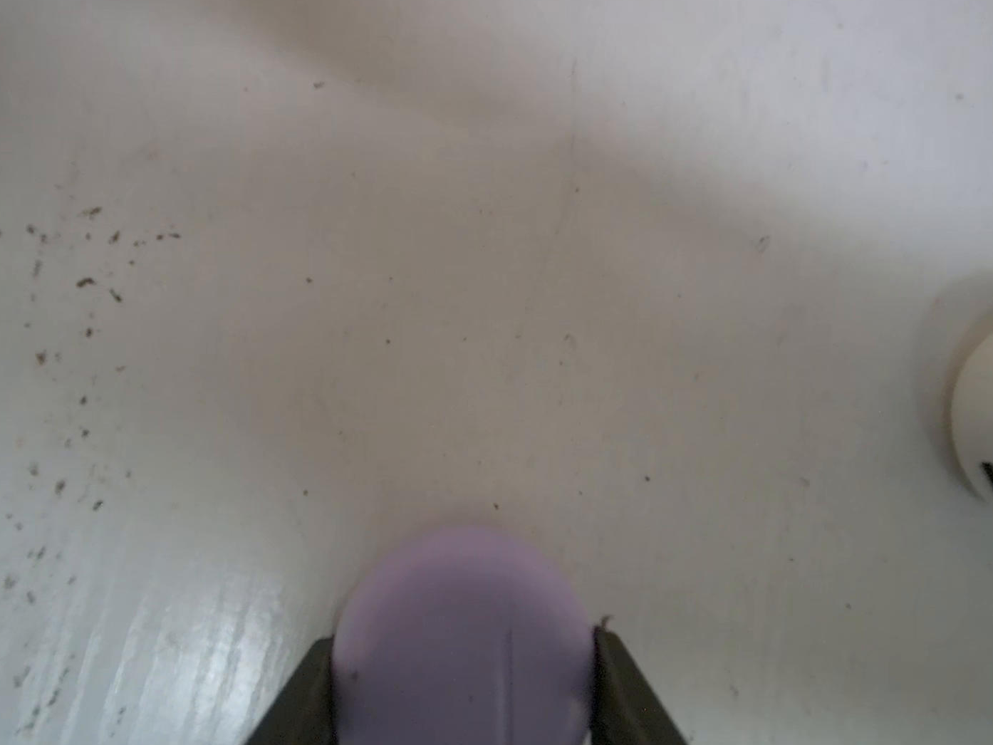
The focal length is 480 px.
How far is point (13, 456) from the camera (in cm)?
9.2
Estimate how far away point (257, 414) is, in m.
0.099
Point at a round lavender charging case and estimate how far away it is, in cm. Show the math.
Position in the image: (461, 649)
Edge pixels: (333, 675), (593, 675)
Size in the image = 593 - 333 = 260 px
Physical size: about 4.4 cm
Distance = focal length * physical size / size in the image = 480 * 4.4 / 260 = 8.1 cm
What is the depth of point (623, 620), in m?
0.107
